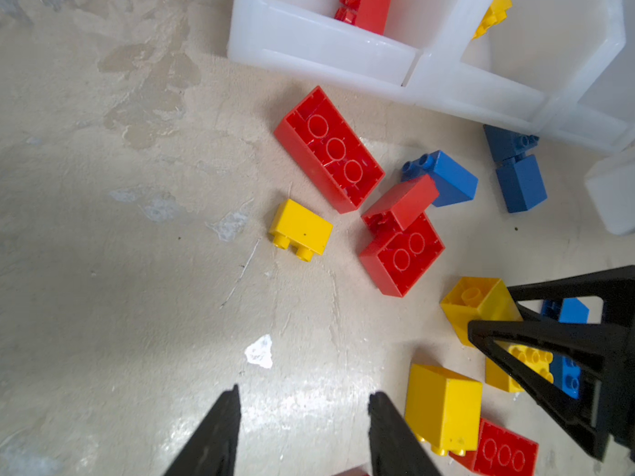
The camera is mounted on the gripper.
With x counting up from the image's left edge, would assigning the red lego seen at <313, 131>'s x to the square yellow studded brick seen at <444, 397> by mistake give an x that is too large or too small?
too small
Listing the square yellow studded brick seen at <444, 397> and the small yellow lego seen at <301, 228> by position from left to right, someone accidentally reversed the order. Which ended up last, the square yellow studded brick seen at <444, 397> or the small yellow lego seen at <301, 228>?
the small yellow lego
